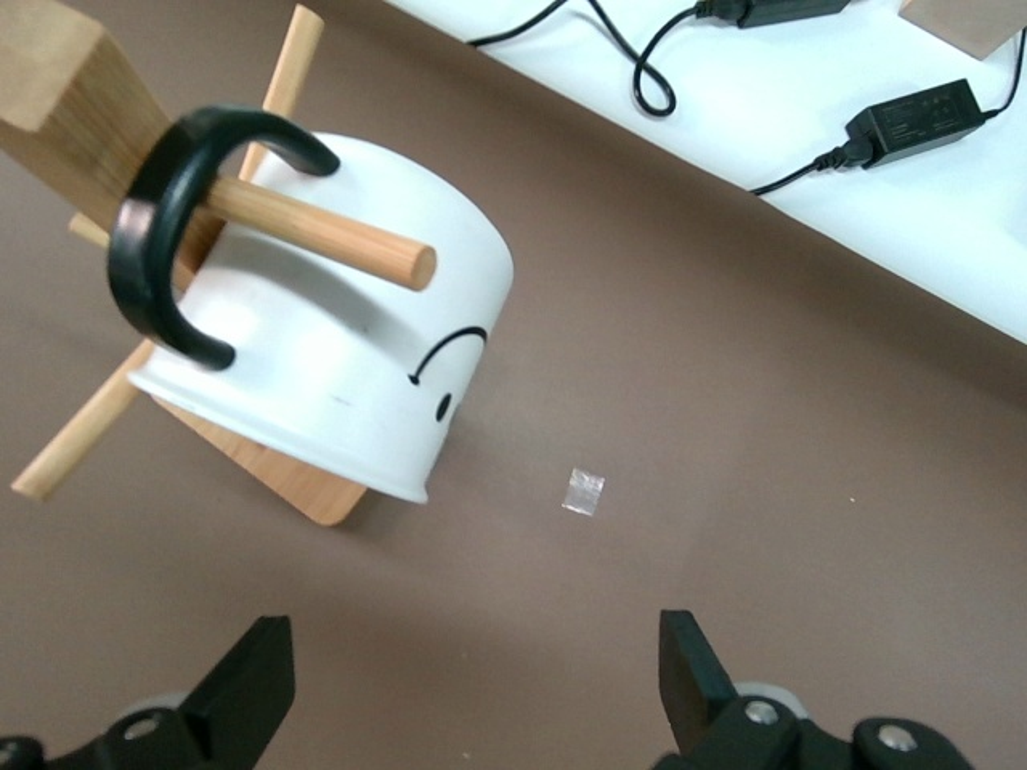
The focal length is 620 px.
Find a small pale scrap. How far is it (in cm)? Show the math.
Location: (586, 491)
Endpoints: (577, 511), (589, 473)
Span in pixels = √((589 - 577)² + (511 - 473)²) = 40 px
Physical span ≈ 2.9 cm
Depth = focal length × physical span / span in pixels = 620 × 2.9 / 40 = 45.0 cm
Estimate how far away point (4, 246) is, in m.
0.421
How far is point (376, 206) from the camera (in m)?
0.164
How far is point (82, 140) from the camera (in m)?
0.121
